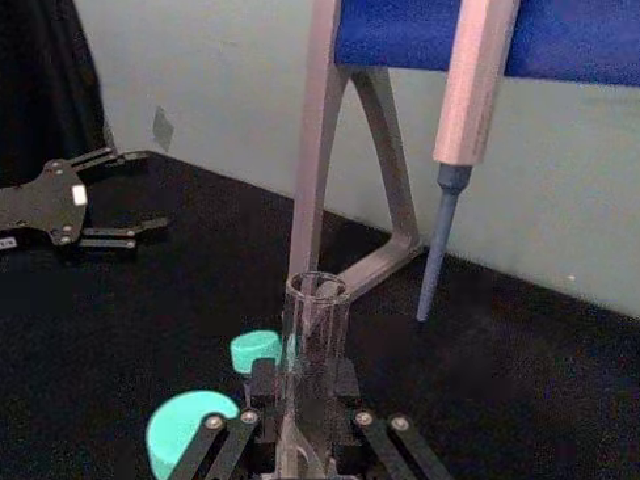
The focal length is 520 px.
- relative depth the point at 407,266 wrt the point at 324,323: 362 millimeters
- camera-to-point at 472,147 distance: 270 millimeters
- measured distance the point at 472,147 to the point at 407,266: 239 millimeters
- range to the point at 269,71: 593 millimeters
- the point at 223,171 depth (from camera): 749 millimeters
